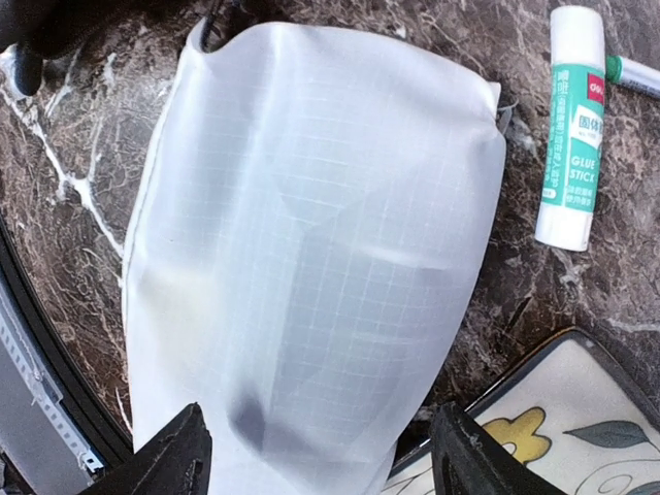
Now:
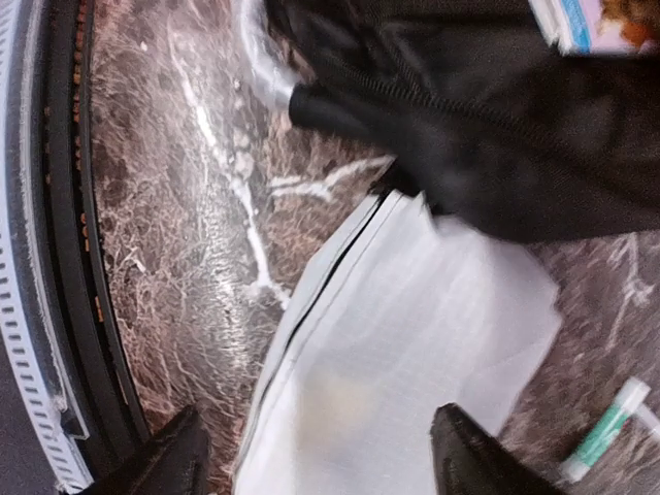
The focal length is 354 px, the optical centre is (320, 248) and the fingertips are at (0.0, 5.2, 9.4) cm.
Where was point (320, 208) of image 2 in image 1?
[67, 101]
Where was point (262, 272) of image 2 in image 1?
[59, 173]
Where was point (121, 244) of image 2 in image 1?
[12, 219]
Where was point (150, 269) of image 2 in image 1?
[25, 223]
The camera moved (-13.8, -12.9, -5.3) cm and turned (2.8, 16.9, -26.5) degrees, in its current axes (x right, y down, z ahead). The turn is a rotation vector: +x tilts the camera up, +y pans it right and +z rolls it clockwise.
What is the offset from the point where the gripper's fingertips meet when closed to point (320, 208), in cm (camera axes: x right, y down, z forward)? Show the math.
Match in image 1: (67, 101)
Lens distortion: too large to triangulate
Depth ~ 17.7 cm
Right of the camera = (x - centre x) * depth / focal length = (320 - 320) * 17.7 / 354 = 0.0 cm
Down from the camera = (y - centre y) * depth / focal length = (208 - 248) * 17.7 / 354 = -2.0 cm
From the fingertips = (right, down, depth) - fingertips = (0.0, -2.0, 17.7) - (0.0, 5.2, 9.4) = (0.0, -7.2, 8.3) cm
Would closing now pinch that exact spot? no
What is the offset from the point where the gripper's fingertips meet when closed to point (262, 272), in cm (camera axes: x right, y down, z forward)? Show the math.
Match in image 1: (59, 173)
Lens distortion: too large to triangulate
Depth ~ 18.1 cm
Right of the camera = (x - centre x) * depth / focal length = (262 - 320) * 18.1 / 354 = -3.0 cm
Down from the camera = (y - centre y) * depth / focal length = (272 - 248) * 18.1 / 354 = 1.2 cm
From the fingertips = (right, down, depth) - fingertips = (-3.0, 1.2, 18.1) - (0.0, 5.2, 9.4) = (-3.0, -4.0, 8.7) cm
Would closing now pinch that exact spot? no
